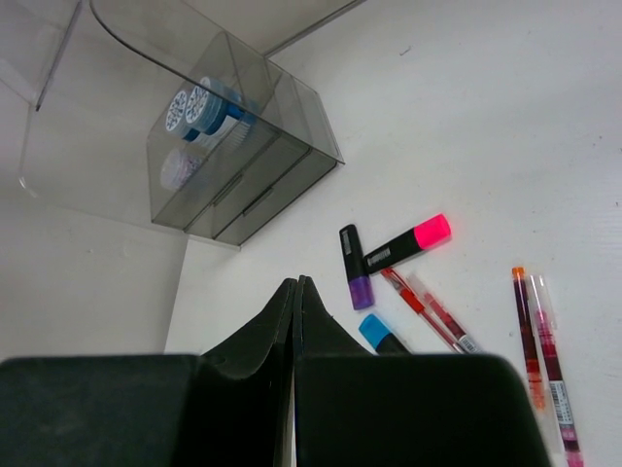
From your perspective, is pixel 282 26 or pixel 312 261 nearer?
pixel 312 261

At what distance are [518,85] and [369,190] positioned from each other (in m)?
0.192

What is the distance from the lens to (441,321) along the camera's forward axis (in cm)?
36.9

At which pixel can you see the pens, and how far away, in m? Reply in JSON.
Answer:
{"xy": [420, 305], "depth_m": 0.386}

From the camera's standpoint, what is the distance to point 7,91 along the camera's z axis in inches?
25.25

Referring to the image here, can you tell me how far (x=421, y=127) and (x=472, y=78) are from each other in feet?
0.240

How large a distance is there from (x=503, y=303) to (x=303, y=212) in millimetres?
306

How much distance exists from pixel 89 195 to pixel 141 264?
16.5cm

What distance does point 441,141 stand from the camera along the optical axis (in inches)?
16.58

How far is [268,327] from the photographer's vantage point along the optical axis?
9.4 centimetres

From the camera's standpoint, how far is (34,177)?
659 mm

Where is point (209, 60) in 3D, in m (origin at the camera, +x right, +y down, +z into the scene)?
(-0.133, -0.226, 0.492)

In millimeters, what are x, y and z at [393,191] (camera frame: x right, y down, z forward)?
(95, -53, 453)

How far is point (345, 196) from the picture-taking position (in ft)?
1.667

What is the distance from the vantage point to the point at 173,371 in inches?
1.29

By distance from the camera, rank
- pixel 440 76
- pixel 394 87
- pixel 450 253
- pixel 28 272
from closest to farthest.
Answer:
pixel 450 253
pixel 440 76
pixel 394 87
pixel 28 272

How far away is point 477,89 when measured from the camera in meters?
0.404

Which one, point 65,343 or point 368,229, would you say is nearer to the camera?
point 368,229
